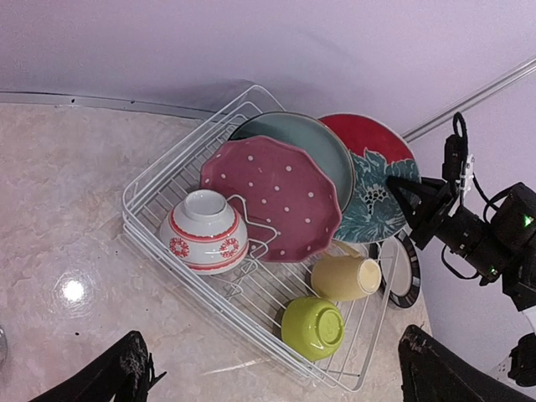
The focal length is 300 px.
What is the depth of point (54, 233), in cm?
30.1
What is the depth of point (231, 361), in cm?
38.0
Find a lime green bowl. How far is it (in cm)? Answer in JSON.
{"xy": [311, 324], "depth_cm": 39.9}
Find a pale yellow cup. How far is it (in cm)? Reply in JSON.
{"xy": [341, 278], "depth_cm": 44.6}
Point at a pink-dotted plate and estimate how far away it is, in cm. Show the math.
Pixel: (289, 194)
Endpoints: (229, 142), (322, 249)
Size in the image = sqrt((322 - 229)^2 + (249 - 142)^2) = 142 px
Physical size ≈ 18.7 cm
Depth = focal length * physical size / size in the image = 300 * 18.7 / 142 = 39.5 cm
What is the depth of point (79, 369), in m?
0.259
